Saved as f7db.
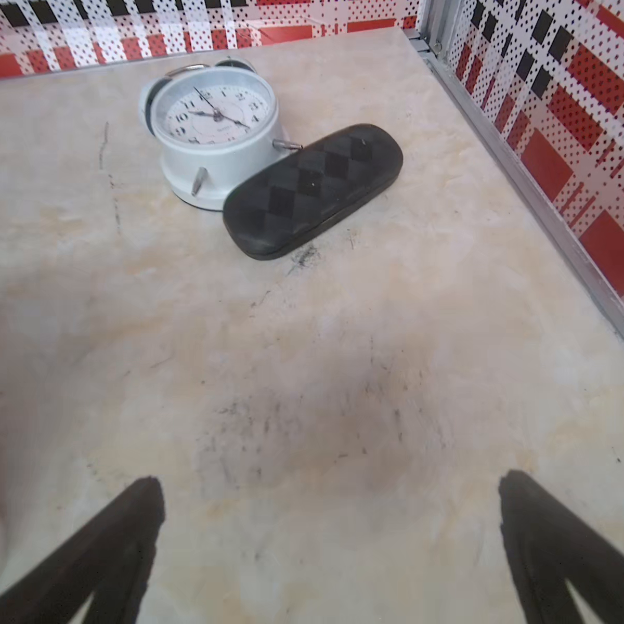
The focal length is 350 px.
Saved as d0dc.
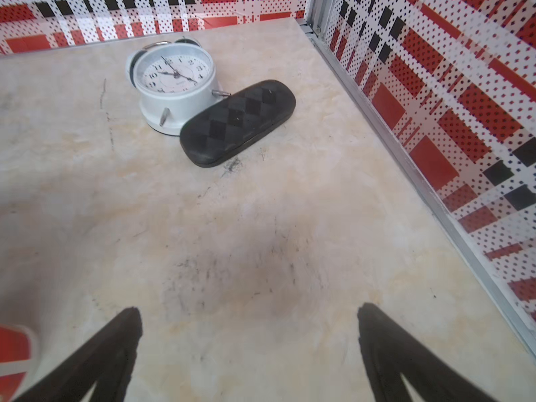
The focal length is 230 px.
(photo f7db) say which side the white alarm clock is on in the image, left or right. left
